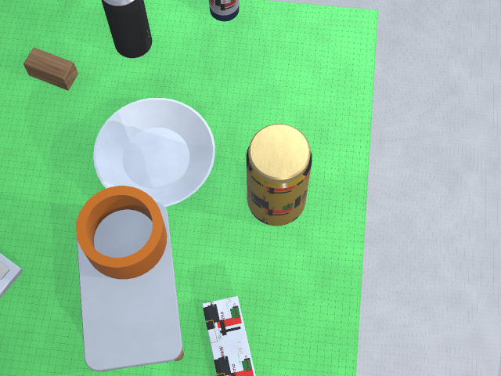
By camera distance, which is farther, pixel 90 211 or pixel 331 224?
pixel 331 224

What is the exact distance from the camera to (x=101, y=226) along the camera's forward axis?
3.226ft

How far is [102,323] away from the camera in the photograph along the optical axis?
93.8cm

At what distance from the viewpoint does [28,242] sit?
1047 mm

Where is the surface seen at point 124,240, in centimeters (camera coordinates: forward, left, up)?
(97.6, 15.1, -6.3)

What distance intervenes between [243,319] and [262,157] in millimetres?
197

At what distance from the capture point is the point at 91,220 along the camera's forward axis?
3.121 ft

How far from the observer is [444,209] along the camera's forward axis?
1.934 meters

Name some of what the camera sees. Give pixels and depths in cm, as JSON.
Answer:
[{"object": "jar", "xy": [278, 174], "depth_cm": 91.5}, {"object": "plate", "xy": [155, 150], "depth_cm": 109.1}]

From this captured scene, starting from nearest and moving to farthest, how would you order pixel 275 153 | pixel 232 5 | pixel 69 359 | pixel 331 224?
1. pixel 275 153
2. pixel 69 359
3. pixel 331 224
4. pixel 232 5

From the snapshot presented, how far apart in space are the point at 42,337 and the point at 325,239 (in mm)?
372

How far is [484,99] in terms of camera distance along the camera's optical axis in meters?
2.045

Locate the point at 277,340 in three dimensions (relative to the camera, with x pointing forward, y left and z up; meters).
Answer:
(0.997, -0.033, -0.186)

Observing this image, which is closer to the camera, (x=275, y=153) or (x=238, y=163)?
(x=275, y=153)

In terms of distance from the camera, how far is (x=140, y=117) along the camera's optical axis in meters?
1.101

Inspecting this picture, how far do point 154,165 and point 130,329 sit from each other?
0.792 ft

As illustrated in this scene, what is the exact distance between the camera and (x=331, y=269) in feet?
3.384

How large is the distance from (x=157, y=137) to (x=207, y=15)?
0.206m
